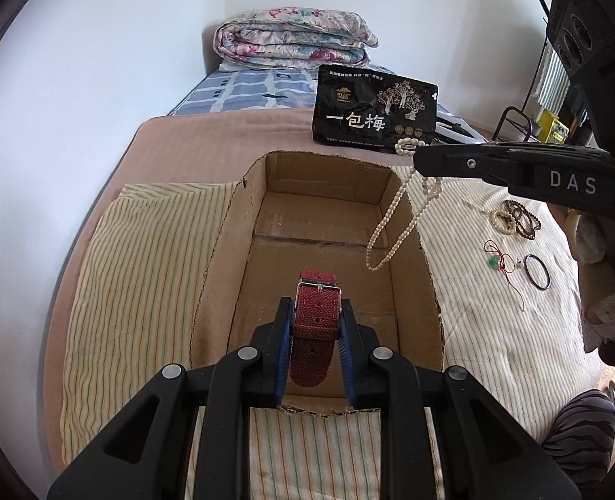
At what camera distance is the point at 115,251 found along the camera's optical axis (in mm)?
242

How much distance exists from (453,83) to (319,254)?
6.618ft

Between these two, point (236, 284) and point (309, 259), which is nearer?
point (236, 284)

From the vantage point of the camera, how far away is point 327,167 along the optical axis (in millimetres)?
292

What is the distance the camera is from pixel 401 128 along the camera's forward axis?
40.1 cm

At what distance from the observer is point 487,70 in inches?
47.37

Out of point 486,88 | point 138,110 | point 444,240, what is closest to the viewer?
point 444,240

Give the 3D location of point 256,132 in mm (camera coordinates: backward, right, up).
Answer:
(-445, -101, 230)

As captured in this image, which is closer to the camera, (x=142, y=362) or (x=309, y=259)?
(x=142, y=362)

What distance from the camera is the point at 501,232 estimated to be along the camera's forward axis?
32.4 cm

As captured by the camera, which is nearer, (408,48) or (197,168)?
(197,168)

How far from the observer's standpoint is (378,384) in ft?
0.227

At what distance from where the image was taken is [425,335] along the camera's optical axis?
175 millimetres

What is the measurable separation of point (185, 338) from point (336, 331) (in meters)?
0.165

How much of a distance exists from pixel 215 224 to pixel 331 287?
21.2 centimetres

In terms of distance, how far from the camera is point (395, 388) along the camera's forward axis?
6.2 cm

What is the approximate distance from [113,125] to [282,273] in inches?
17.53

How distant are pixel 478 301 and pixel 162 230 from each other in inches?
15.46

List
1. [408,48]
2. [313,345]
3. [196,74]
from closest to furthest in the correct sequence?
[313,345]
[196,74]
[408,48]

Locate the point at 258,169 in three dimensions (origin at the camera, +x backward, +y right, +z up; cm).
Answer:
(-27.5, -5.7, 9.2)

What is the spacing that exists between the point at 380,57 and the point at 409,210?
1629mm

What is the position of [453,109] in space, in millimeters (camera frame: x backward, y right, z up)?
(-1552, 1194, 1145)

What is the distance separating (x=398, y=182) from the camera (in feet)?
0.876
